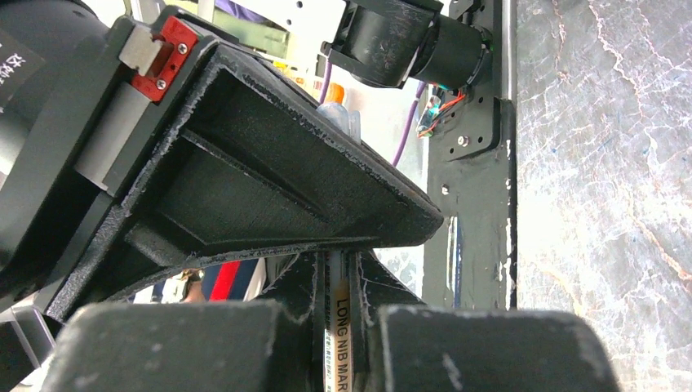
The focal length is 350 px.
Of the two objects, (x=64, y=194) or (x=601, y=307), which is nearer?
(x=64, y=194)

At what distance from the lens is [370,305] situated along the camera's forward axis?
0.237 ft

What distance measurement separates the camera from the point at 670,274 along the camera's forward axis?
18.7cm

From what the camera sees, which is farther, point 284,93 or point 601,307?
point 601,307

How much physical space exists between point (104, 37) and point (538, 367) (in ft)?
0.334

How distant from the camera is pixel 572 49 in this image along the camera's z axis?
0.263 m

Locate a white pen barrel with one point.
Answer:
(340, 327)

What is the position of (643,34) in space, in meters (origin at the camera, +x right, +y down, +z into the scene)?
(0.187, -0.101, 0.219)

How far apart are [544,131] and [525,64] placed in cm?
6.9

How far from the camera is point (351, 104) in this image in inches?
27.00

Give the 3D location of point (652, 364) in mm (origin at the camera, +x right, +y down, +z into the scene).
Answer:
(165, 90, 188)

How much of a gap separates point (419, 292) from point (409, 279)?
0.075 ft

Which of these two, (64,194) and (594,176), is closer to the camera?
(64,194)

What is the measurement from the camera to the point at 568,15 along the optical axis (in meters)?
0.270

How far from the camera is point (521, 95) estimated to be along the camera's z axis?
300mm

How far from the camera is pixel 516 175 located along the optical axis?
0.294 m

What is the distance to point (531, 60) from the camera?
0.297 m

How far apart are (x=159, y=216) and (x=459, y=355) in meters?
0.103
